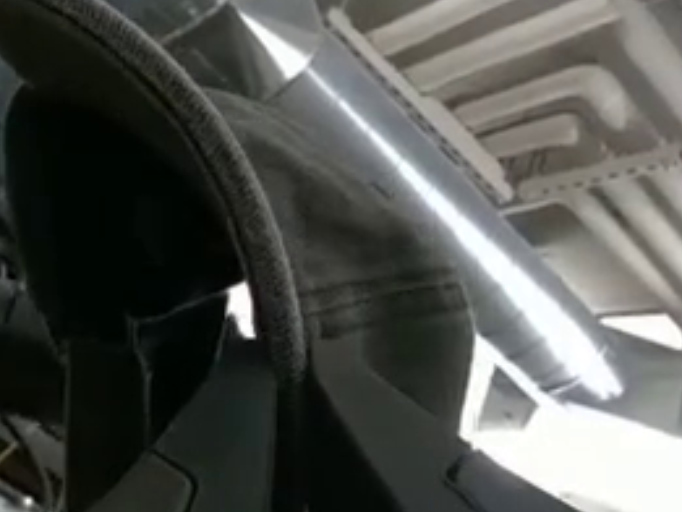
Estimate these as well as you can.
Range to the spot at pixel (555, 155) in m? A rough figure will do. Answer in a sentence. The distance between the lens and the spot at pixel (555, 155) is 2.4m.
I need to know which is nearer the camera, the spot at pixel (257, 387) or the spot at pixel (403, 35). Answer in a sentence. Between the spot at pixel (257, 387) and the spot at pixel (403, 35), the one that comes first in depth is the spot at pixel (257, 387).
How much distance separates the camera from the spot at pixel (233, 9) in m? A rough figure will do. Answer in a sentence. Looking through the camera, the spot at pixel (233, 9) is about 1.8m away.
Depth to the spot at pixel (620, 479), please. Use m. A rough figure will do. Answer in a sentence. From the viewpoint of this photo, the spot at pixel (620, 479) is 2.9m away.
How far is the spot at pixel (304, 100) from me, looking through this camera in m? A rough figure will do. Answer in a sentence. The camera sees the spot at pixel (304, 100) at a depth of 2.0m.
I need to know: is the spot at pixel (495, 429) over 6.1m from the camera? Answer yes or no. no
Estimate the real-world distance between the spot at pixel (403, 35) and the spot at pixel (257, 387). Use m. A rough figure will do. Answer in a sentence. The distance from the spot at pixel (403, 35) to the spot at pixel (257, 387) is 2.1m.
